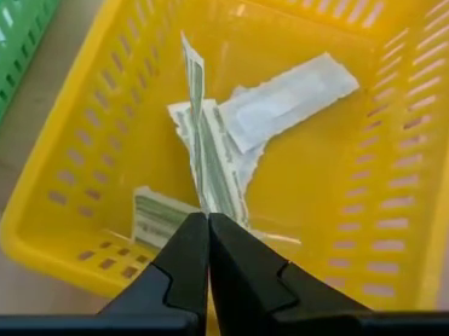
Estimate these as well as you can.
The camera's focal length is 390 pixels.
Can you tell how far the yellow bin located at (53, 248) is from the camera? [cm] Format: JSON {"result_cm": 11}
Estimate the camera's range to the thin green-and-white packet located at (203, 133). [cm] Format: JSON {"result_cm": 16}
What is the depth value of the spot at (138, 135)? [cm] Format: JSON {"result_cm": 16}
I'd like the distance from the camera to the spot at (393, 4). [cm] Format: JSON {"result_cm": 17}
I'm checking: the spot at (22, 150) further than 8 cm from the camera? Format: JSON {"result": true}
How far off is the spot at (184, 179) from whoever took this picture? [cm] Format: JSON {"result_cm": 16}
